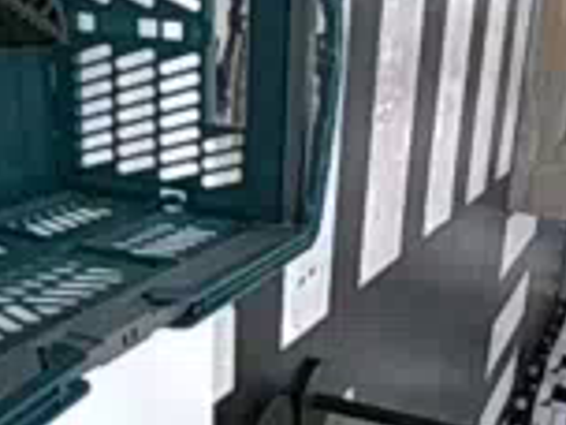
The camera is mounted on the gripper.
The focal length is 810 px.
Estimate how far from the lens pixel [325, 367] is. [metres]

Close to 3.160 metres.

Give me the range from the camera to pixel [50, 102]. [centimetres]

45.4 centimetres, roughly.

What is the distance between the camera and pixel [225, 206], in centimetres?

Depth: 42.7 centimetres.

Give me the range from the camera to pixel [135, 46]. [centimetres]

It's roughly 43.4 centimetres from the lens.

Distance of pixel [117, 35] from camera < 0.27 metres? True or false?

false

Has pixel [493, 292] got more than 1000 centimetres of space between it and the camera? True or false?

false

